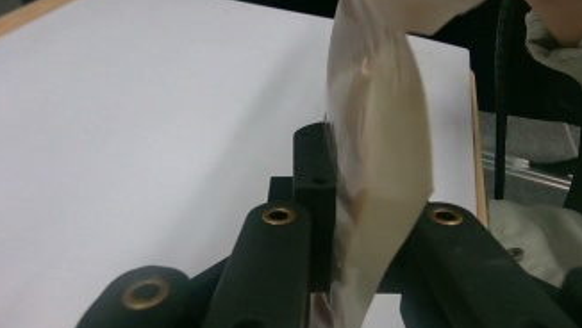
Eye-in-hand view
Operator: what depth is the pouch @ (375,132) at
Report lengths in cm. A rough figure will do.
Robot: About 7 centimetres from the camera.
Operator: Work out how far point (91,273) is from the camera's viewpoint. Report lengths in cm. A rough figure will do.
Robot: The depth is 24 centimetres.
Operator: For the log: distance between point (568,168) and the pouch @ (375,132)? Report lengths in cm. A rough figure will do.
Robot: I'd say 163 centimetres.
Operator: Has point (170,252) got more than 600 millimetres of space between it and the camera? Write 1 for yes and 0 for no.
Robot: 0
